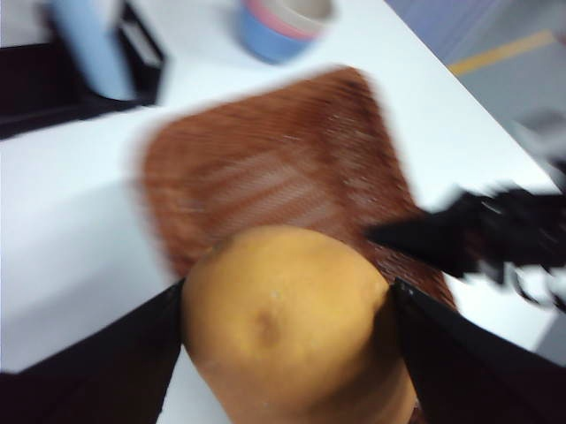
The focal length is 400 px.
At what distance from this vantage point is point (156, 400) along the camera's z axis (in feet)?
0.350

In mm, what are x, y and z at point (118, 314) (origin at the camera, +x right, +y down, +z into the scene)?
(-164, 97, 385)

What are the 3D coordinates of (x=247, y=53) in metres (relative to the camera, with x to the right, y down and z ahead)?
(-0.067, -0.253, 0.639)

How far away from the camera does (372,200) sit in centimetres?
43.0

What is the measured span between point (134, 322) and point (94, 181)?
1.274 feet

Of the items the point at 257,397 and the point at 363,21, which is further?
the point at 363,21

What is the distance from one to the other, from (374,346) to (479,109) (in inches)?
33.81

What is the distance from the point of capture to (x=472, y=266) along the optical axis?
0.314 metres

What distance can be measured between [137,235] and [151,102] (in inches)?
7.17

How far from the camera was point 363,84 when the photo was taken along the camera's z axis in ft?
1.328

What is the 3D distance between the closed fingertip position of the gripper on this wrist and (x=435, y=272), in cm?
28.4

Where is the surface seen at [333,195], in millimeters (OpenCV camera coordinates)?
(49, -19, 441)

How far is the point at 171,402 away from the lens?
0.361 metres

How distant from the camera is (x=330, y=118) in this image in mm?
432

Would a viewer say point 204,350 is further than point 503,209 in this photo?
No

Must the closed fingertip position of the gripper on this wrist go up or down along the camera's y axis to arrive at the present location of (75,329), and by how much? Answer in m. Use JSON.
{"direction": "down", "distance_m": 0.079}

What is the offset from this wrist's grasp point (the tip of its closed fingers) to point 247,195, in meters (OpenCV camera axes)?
(-0.044, -0.045, 0.285)

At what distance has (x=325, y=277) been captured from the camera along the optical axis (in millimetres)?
111

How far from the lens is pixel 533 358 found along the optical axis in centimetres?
8.3

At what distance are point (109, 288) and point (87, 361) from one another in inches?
13.45

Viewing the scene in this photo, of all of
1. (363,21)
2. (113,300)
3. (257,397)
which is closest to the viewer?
(257,397)

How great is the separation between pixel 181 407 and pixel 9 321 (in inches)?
6.59

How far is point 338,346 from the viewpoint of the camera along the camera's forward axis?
0.104 meters

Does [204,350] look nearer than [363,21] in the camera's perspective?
Yes

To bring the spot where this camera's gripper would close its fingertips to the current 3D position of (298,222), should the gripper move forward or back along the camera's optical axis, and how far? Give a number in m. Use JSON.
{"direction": "forward", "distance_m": 0.281}

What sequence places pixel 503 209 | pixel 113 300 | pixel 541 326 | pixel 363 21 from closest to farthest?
1. pixel 503 209
2. pixel 113 300
3. pixel 541 326
4. pixel 363 21

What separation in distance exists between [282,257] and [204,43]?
58.0 cm
